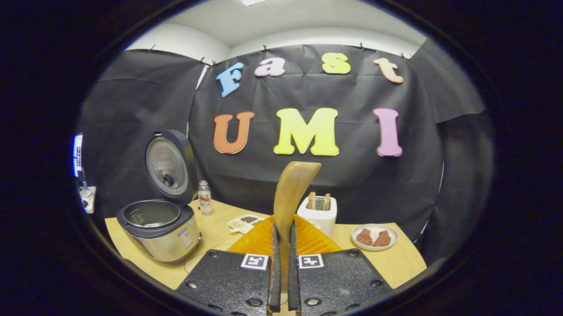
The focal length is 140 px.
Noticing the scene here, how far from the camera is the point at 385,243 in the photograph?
0.329 metres

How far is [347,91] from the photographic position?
71.1 centimetres

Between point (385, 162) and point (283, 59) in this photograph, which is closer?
point (385, 162)

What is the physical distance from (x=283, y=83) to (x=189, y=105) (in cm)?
76.8

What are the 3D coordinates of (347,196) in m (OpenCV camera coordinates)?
(0.351, 0.221, 0.689)

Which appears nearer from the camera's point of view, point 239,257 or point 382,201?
point 239,257

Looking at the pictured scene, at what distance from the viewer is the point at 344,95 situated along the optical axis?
71.9 cm

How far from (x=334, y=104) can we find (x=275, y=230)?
0.832 meters

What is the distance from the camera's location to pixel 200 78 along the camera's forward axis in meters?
0.936

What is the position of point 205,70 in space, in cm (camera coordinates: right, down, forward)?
(-75.6, -99.6, 94.4)

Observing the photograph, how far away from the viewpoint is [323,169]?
0.729 meters

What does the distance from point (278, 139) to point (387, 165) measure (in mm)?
648

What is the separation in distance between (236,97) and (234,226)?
0.907 meters

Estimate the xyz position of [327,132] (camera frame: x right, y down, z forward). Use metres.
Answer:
(0.243, -0.179, 0.740)

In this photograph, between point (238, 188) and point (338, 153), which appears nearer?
point (338, 153)

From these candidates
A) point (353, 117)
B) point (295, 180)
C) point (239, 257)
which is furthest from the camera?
point (353, 117)

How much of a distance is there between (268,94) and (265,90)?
0.159ft

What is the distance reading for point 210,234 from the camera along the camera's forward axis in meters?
0.439

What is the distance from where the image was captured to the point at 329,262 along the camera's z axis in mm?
55

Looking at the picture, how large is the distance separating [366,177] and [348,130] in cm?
30.9

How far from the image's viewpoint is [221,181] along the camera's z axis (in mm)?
864

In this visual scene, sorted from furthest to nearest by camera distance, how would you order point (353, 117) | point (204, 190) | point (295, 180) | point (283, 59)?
point (283, 59) > point (353, 117) > point (204, 190) > point (295, 180)

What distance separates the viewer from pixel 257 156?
0.817 m
